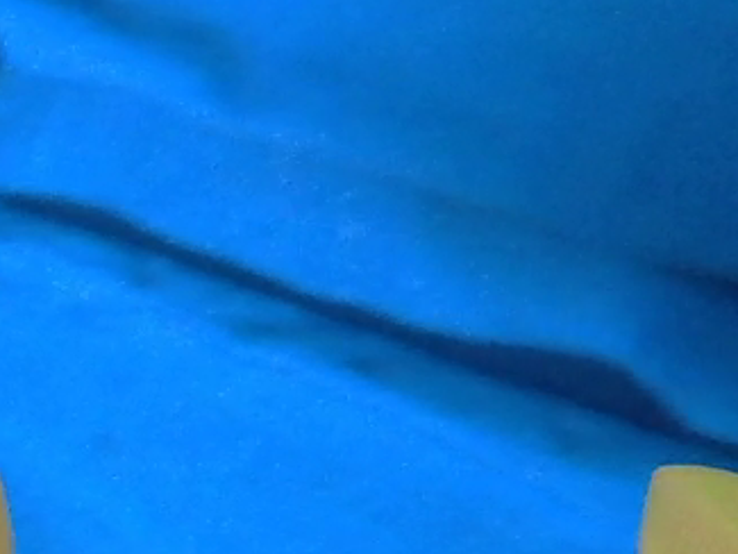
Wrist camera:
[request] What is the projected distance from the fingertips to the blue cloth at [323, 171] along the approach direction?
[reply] The fingertips would draw level with the blue cloth after a forward move of 98 millimetres.
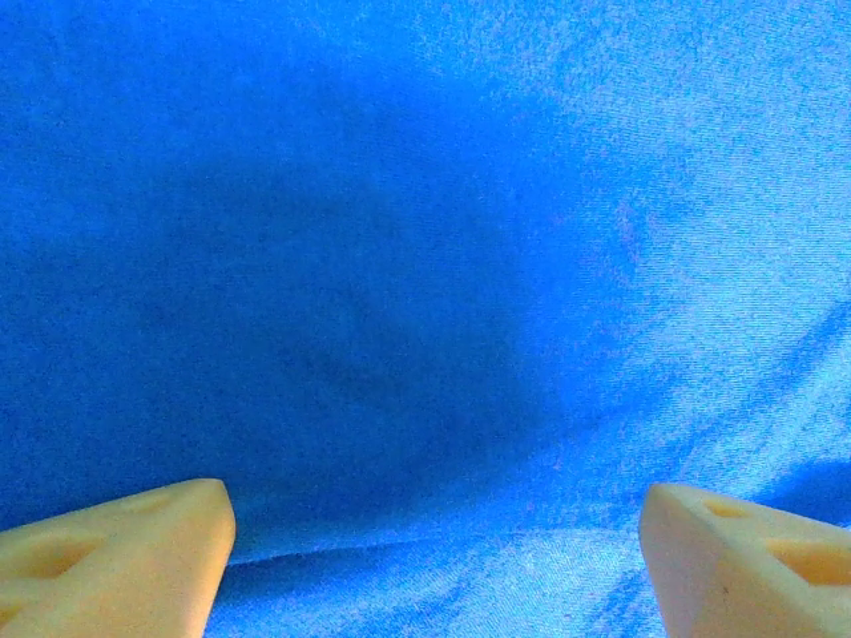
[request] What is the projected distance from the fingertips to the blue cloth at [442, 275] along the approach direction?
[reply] The fingertips would draw level with the blue cloth after a forward move of 24 millimetres.
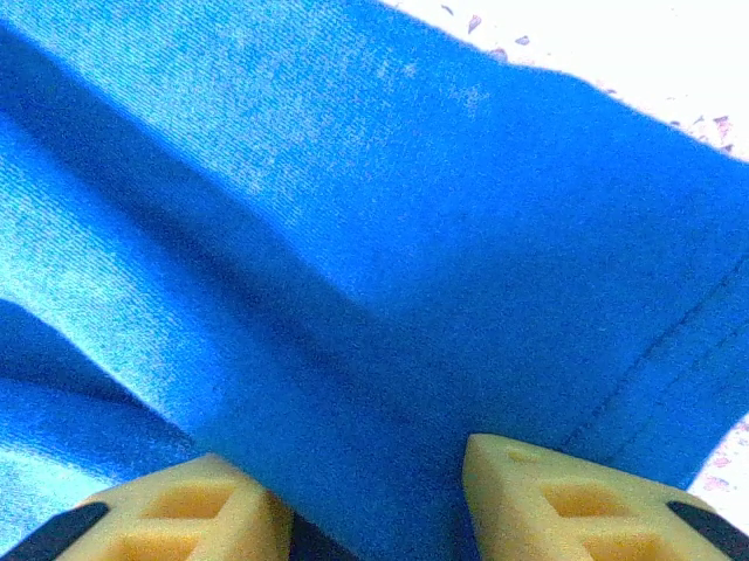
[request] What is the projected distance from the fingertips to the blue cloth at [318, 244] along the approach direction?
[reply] The fingertips would draw level with the blue cloth after a forward move of 7 millimetres.
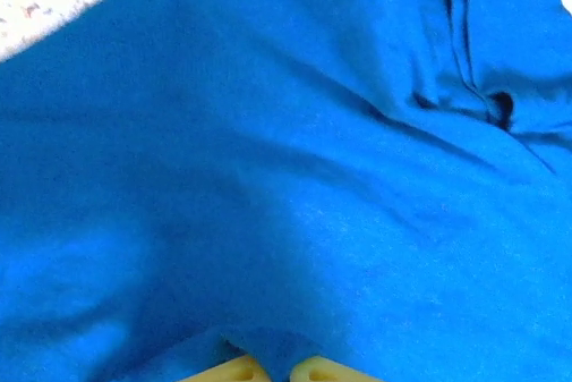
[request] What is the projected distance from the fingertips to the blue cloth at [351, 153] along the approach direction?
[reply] The fingertips would draw level with the blue cloth after a forward move of 93 millimetres.
